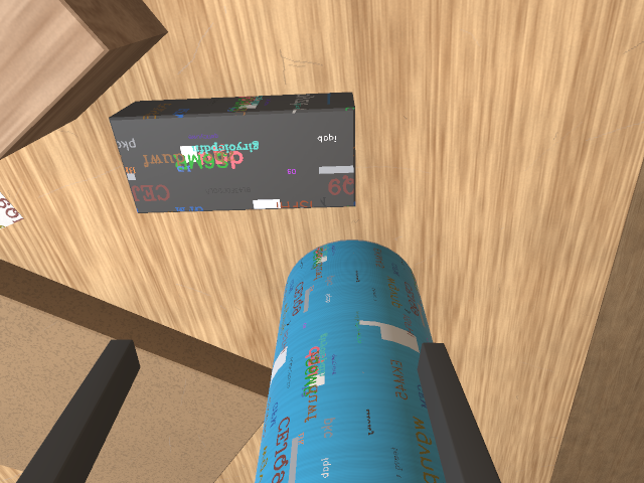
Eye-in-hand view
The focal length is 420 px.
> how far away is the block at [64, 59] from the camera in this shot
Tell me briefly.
The block at [64, 59] sits 115 mm from the camera.
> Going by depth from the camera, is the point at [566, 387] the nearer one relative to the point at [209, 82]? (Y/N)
N
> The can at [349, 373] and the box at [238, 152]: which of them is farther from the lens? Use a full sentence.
Of the can at [349, 373] and the box at [238, 152], the one with the larger depth is the box.
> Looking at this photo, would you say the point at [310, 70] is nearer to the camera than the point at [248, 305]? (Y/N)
Y
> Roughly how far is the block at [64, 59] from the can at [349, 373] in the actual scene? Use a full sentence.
The actual distance between the block at [64, 59] and the can at [349, 373] is close to 120 mm.
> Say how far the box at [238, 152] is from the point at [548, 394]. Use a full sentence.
Measured in 3D, the distance from the box at [238, 152] to the point at [548, 394] is 231 mm.
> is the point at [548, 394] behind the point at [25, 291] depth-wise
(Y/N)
Y
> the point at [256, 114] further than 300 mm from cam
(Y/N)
N
